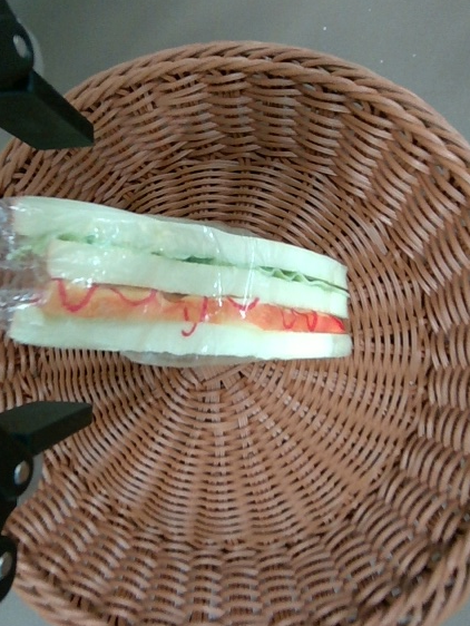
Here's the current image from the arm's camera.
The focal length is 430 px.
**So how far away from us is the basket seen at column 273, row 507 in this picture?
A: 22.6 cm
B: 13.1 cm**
A

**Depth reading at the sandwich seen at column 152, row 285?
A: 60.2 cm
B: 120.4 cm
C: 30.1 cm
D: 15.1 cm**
D

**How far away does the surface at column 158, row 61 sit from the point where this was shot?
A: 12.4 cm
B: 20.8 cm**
B

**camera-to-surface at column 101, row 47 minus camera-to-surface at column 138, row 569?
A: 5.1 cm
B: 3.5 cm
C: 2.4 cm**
A

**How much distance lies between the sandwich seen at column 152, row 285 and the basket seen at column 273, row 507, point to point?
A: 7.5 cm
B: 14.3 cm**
B

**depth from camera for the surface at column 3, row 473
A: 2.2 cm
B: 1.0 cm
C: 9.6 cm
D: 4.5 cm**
C

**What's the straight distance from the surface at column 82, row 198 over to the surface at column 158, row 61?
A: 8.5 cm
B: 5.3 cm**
A

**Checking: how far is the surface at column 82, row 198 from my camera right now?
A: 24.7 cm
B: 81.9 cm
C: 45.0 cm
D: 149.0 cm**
A

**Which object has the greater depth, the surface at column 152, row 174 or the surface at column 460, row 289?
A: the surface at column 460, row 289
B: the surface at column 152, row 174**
B

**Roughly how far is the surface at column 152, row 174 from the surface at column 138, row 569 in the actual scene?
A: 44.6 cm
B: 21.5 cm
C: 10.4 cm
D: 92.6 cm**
B

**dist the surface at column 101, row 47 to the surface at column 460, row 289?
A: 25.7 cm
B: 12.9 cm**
A

